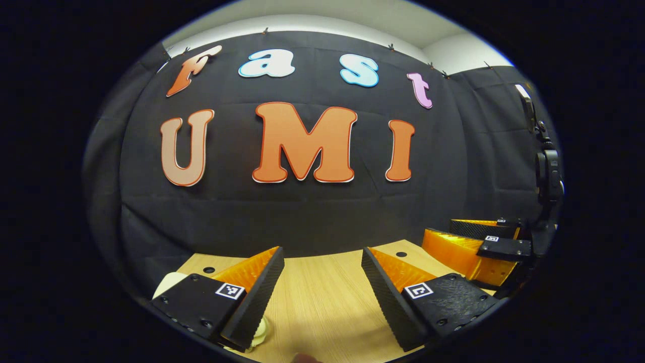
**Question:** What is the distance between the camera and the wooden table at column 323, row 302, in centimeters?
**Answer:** Roughly 37.1 cm from the viewpoint.

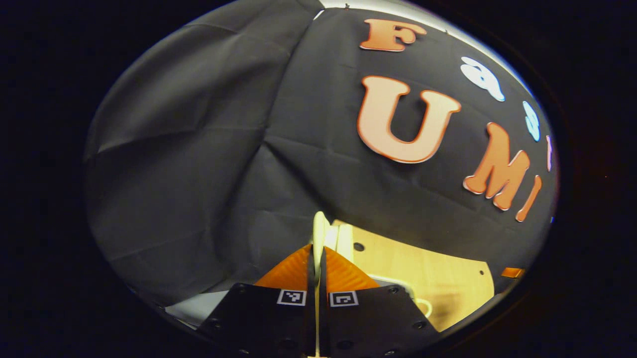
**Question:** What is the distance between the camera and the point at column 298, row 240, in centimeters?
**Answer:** Roughly 72.8 cm from the viewpoint.

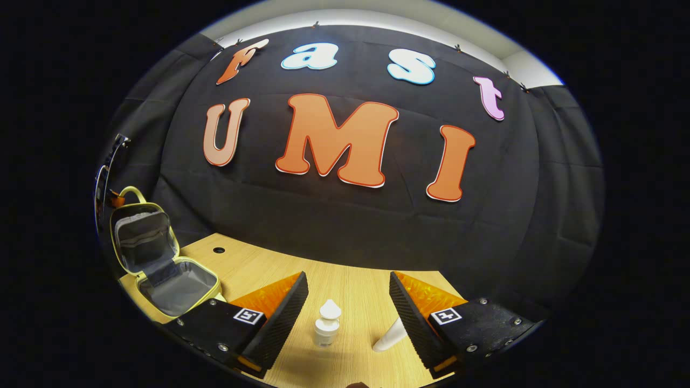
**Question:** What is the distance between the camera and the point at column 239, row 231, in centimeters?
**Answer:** Roughly 62.5 cm from the viewpoint.

